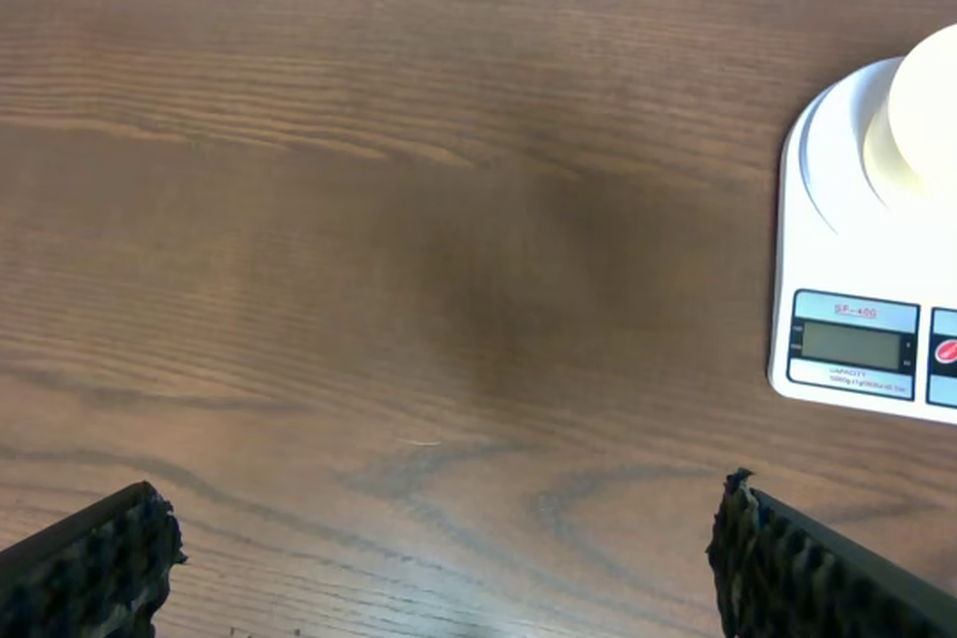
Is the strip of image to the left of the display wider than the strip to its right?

Yes

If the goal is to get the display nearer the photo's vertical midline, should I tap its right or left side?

Right

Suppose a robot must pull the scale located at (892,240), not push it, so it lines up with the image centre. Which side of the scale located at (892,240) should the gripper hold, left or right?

Left

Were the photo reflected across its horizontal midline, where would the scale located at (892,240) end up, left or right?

Right

